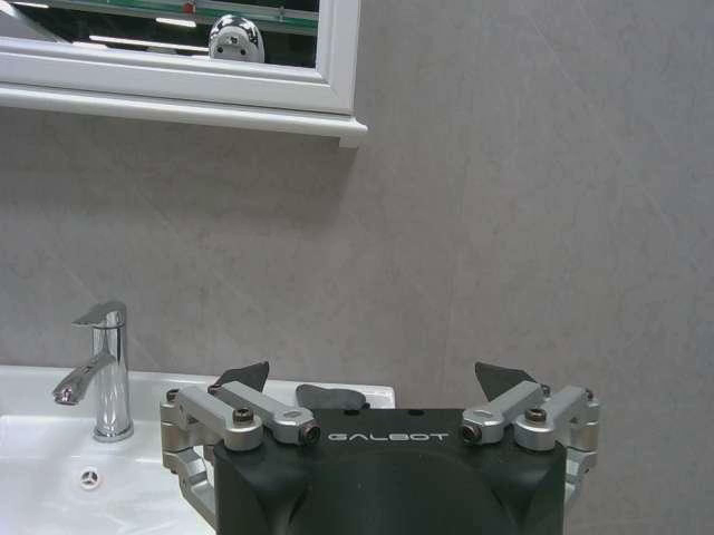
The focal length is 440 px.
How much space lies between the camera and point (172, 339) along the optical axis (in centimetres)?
65.8

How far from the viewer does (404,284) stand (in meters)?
0.67

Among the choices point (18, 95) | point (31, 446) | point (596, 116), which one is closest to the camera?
point (18, 95)

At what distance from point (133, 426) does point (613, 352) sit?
2.466 feet

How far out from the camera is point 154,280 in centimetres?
64.2

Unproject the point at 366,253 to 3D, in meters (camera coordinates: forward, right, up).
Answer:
(0.655, 0.026, 0.026)

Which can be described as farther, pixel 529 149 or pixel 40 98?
pixel 529 149

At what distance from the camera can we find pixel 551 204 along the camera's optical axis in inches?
25.99

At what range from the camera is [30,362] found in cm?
64.8

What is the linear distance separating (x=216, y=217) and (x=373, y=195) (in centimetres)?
23.2

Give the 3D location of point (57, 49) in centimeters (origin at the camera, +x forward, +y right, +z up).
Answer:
(49.3, -33.5, 25.5)

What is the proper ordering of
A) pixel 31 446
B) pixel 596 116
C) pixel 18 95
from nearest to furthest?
pixel 18 95 < pixel 31 446 < pixel 596 116

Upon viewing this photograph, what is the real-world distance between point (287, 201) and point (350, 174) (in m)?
0.10

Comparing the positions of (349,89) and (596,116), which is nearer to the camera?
(349,89)

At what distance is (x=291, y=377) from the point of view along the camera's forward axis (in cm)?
67.7

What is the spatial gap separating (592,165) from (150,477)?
0.77 metres

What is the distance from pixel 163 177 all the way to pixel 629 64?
2.322 feet

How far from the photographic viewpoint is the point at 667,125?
651 mm

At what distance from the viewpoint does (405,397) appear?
696 millimetres

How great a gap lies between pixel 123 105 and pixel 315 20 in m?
0.25

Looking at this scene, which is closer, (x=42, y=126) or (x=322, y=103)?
(x=322, y=103)

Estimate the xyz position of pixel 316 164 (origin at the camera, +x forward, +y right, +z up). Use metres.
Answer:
(0.630, -0.048, 0.156)

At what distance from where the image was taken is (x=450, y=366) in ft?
2.27
